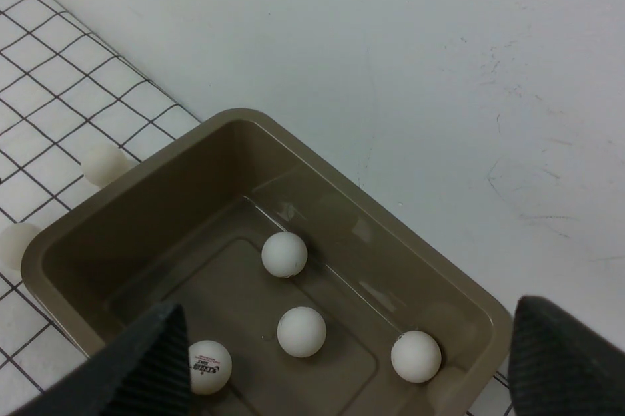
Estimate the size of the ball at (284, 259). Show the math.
Physical size: about 3.9 cm
Edge pixels: (284, 231), (284, 277)
Apparent size = 277 - 231 = 46 px
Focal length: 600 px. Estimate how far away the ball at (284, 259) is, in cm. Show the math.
Distance from the camera = focal length * physical size / apparent size = 600 * 3.9 / 46 = 50.9 cm
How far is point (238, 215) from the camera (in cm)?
57.8
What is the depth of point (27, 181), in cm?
57.9
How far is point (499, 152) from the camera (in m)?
0.366
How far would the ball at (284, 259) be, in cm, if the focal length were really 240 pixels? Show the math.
Distance from the camera = focal length * physical size / apparent size = 240 * 3.9 / 46 = 20.3 cm
